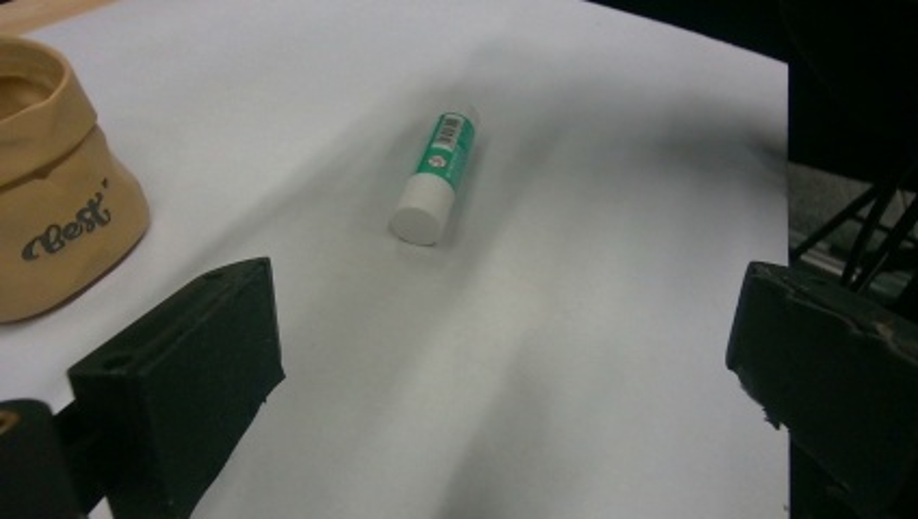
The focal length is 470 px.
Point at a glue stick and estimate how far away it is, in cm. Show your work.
Pixel: (434, 176)
Edges: (413, 169), (457, 187)
Size in pixels = sqrt((457 - 413)^2 + (187 - 169)^2) = 48 px
Physical size: about 2.4 cm
Distance = focal length * physical size / size in pixels = 470 * 2.4 / 48 = 23.5 cm
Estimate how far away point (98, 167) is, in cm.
18.4
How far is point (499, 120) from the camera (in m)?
0.315
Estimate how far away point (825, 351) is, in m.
0.067
